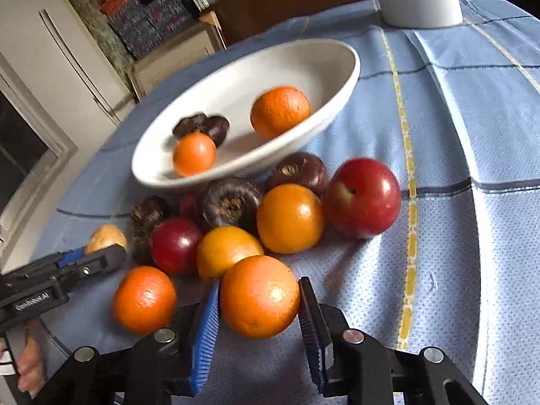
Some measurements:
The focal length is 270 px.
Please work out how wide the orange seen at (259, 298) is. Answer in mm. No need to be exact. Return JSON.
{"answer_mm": 33}

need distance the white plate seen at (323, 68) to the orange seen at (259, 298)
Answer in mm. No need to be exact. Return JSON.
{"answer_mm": 259}

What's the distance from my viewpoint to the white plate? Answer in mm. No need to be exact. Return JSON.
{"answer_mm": 263}

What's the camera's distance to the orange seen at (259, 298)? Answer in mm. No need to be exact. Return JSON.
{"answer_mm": 105}

